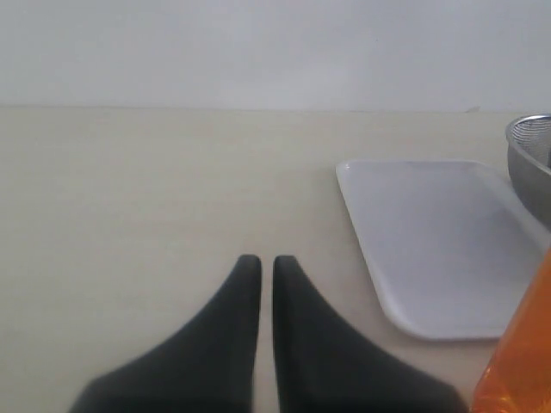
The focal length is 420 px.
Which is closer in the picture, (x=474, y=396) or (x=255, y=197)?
(x=474, y=396)

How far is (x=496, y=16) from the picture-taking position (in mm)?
628

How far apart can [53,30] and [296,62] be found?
0.339 metres

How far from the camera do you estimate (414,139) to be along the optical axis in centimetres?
61.6

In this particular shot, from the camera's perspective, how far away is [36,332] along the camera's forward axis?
325 mm

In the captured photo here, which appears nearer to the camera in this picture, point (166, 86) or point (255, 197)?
point (255, 197)

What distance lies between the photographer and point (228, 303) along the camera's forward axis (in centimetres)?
9.2

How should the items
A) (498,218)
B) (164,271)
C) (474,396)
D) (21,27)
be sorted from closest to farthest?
(474,396)
(164,271)
(498,218)
(21,27)

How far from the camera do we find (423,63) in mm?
657

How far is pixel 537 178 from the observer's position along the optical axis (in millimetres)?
402

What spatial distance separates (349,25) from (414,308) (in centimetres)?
42.2

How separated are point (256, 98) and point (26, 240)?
1.252ft

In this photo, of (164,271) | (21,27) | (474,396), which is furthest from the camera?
(21,27)

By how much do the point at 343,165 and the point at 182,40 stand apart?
0.291 metres

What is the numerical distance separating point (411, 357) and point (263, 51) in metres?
0.462

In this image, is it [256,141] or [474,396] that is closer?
[474,396]

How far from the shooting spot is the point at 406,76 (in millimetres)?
667

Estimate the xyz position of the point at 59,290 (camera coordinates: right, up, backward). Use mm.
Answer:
(-180, -86, -359)

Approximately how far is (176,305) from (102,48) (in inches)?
16.47

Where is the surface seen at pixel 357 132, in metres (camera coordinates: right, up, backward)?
(0.123, 0.081, -0.625)

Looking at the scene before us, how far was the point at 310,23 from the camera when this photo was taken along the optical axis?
24.00 inches

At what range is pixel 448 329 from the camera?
345 mm

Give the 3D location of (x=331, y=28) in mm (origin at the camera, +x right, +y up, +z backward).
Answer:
(83, 230, -616)
